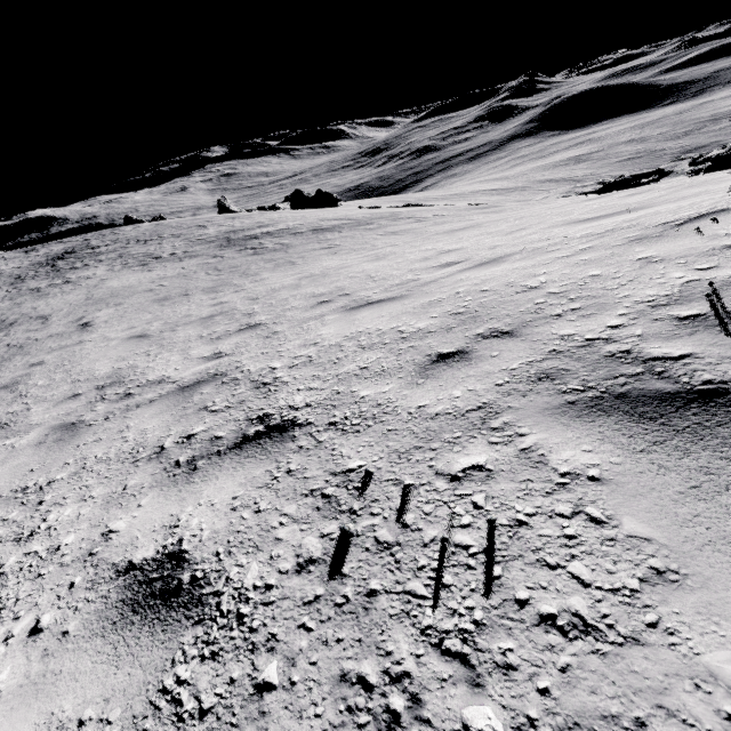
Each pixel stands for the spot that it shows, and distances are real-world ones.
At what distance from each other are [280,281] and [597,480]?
920cm

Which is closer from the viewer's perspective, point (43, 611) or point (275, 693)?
point (275, 693)

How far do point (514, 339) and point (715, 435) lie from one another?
4.07 feet

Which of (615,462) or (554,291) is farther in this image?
(554,291)

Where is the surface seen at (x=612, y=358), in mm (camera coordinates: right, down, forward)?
(1263, -38, 1867)

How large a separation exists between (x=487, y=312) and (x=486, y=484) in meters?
1.88

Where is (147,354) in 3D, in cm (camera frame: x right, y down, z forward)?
(-393, -20, 660)

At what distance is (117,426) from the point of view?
12.9 feet

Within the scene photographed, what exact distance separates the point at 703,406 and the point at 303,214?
2984 centimetres

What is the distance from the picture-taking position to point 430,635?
105 centimetres

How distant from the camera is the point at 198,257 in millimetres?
18719

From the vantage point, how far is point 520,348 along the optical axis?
2.29 metres

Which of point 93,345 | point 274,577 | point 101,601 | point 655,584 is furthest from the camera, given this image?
point 93,345

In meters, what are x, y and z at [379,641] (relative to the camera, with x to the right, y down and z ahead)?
(0.04, 0.82, 1.08)

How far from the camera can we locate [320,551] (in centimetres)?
146

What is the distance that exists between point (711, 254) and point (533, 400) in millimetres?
1893

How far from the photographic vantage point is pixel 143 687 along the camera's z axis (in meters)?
1.23

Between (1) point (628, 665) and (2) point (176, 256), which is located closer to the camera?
(1) point (628, 665)

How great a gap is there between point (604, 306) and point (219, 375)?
151 inches

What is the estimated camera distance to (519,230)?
23.6ft

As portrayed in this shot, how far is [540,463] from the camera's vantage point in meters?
1.45

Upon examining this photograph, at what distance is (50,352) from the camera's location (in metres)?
8.94

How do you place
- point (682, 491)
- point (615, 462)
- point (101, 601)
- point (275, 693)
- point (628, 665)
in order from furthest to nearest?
point (101, 601)
point (615, 462)
point (682, 491)
point (275, 693)
point (628, 665)
